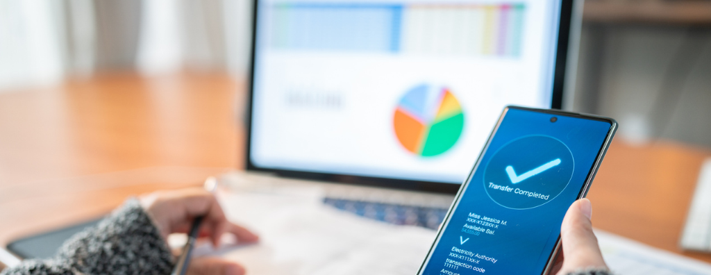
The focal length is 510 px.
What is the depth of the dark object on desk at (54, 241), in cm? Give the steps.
Opposite edges: (7, 244), (101, 220)
Real span: about 9.5 cm
Span in the image = sqrt((101 - 7)^2 + (244 - 220)^2) = 97 px
Depth = focal length * real span / span in the image = 510 * 9.5 / 97 = 49.9 cm
